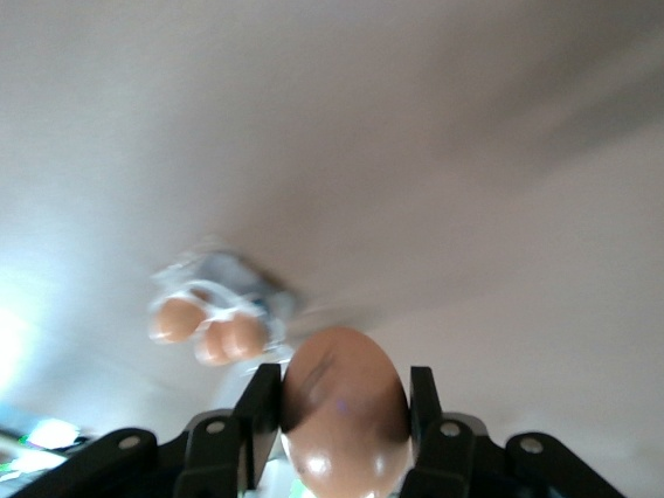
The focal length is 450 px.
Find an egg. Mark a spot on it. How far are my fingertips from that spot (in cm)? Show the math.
Where the fingertips would meet: pixel (347, 389), depth ~ 16.4 cm
Egg: pixel (178, 319), depth ~ 38.4 cm
Ahead = object depth - fingertip depth = 38.4 - 16.4 = 22.0 cm
Right of the fingertips ~ -15.9 cm
Down from the fingertips ~ 2.1 cm
Total distance = sqrt(ahead**2 + right**2 + down**2) = sqrt(22.0**2 + (-15.9)**2 + 2.1**2) = 27.2 cm
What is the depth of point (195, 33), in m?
0.231
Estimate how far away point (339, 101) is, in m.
0.243
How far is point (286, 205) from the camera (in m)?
0.319
